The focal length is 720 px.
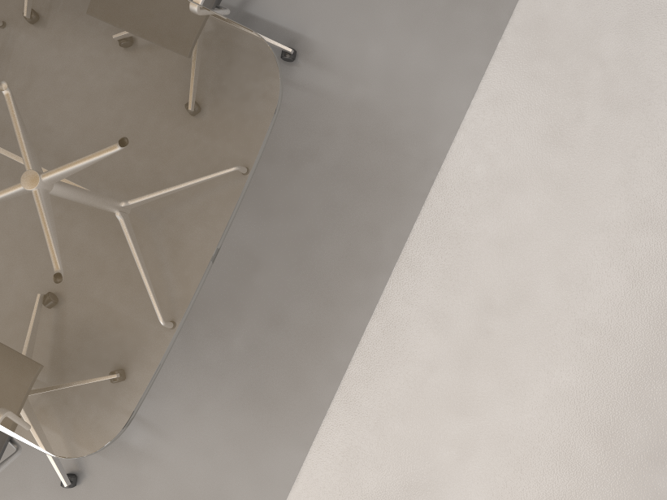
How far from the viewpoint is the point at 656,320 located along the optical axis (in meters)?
2.44

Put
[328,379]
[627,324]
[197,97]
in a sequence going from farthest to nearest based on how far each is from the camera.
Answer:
[328,379], [627,324], [197,97]

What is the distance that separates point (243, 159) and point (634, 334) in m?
1.47

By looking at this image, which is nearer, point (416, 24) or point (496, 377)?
point (496, 377)

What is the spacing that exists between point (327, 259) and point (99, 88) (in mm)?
1002

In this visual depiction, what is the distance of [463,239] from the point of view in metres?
2.60

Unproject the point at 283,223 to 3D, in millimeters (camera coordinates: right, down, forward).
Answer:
(-189, -101, 2726)

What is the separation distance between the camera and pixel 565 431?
2466 mm

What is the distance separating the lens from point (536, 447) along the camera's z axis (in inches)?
97.7

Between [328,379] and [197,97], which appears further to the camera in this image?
[328,379]

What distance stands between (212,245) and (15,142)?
2.26ft

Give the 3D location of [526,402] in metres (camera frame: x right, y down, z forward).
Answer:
(0.67, 0.53, 2.50)

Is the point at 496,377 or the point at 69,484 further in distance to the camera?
the point at 69,484

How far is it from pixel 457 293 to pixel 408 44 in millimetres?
953

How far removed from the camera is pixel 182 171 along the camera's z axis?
6.72ft

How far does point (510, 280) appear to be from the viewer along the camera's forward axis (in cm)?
255

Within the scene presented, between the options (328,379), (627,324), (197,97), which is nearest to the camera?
(197,97)

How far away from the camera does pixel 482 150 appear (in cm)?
261

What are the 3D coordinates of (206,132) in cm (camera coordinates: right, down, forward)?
(-36, -33, 204)

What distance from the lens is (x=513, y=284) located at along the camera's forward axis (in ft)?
8.35

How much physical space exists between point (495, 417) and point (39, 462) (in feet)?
5.70

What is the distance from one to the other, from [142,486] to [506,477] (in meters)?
1.34

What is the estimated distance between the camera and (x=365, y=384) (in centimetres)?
261
